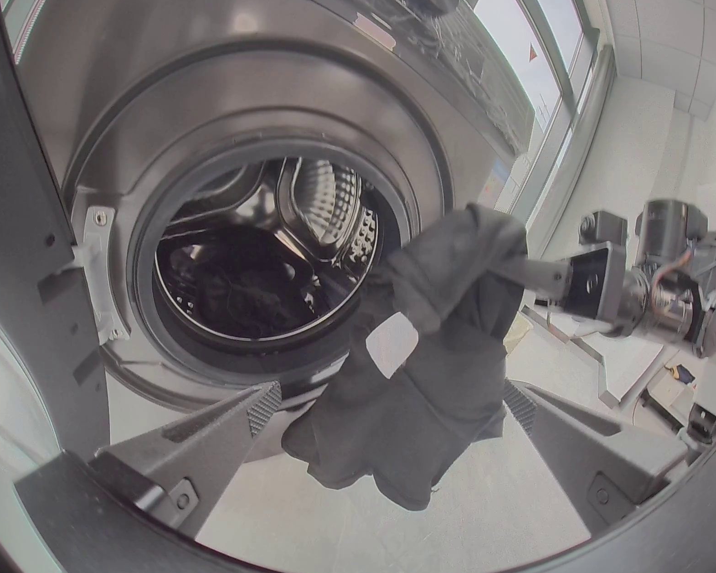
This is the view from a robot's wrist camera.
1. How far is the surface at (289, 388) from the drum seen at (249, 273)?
approximately 232 millimetres
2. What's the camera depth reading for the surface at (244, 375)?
approximately 298 millimetres
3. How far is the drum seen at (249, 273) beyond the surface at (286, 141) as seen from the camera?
approximately 288 millimetres
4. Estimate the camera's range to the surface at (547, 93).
approximately 1066 millimetres
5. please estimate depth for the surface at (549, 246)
approximately 1759 millimetres
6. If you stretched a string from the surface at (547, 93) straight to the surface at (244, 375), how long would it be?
approximately 2320 millimetres
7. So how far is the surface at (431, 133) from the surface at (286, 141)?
approximately 152 millimetres
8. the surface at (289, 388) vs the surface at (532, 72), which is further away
the surface at (532, 72)
